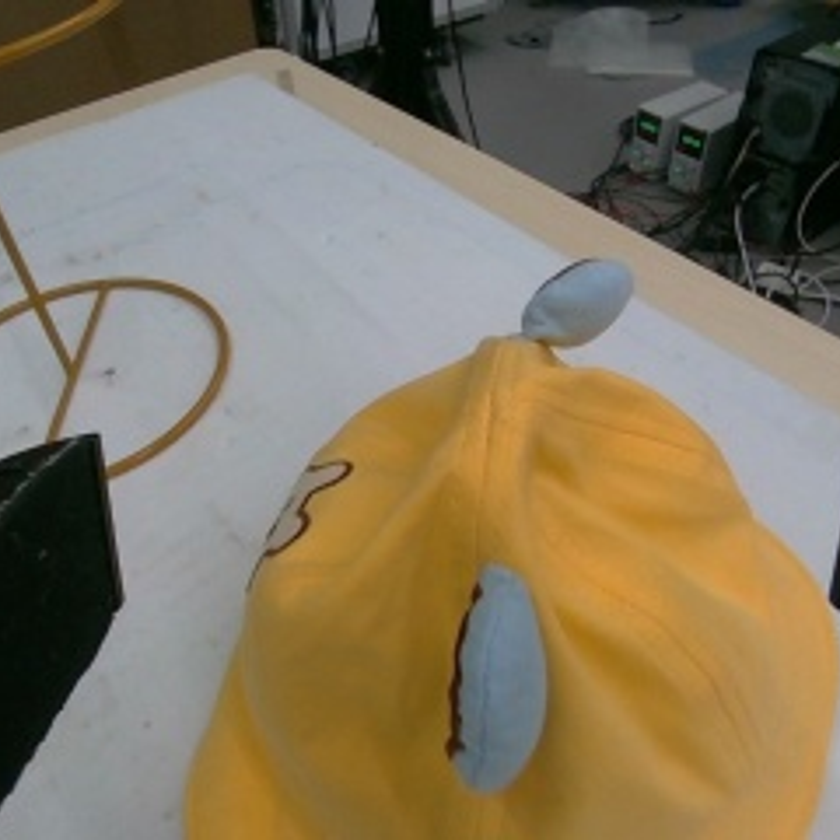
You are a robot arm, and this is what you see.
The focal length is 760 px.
[request] Edge to edge, how wide is the small pale blue ear @ 579,302?
[reply] 30 mm
